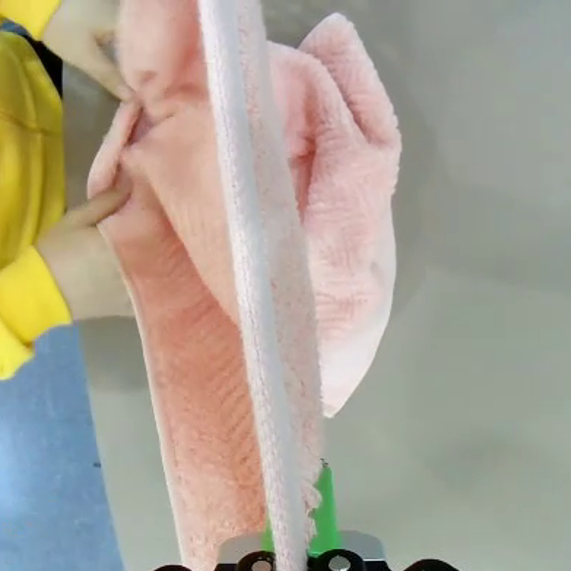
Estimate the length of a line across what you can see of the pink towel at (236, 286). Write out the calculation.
Physical span ≈ 22.2 cm
Opposite edges: (129, 282), (390, 294)
Span in the image = √((390 − 129)² + (294 − 282)²) = 261 px
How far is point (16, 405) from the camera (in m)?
1.706
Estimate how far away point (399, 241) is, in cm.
46.7
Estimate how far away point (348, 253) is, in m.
0.425
